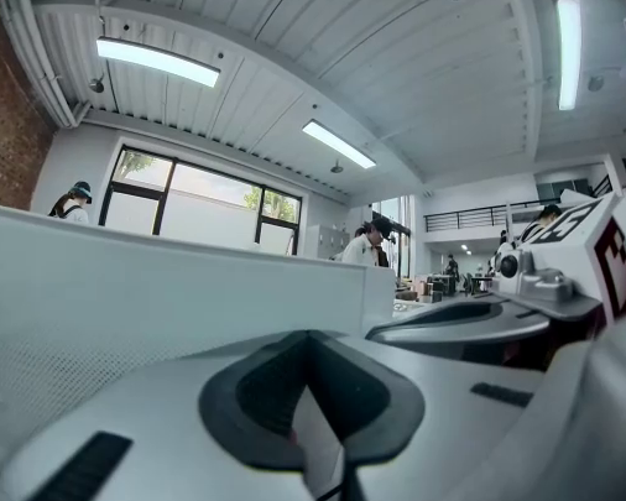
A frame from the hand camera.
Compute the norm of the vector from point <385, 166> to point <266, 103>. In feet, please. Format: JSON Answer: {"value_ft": 7.6}
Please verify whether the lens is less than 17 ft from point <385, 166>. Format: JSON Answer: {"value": true}
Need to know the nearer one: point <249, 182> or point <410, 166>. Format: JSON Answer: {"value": "point <410, 166>"}
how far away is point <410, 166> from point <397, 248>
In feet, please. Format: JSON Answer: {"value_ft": 11.5}
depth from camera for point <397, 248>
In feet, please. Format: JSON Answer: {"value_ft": 19.0}
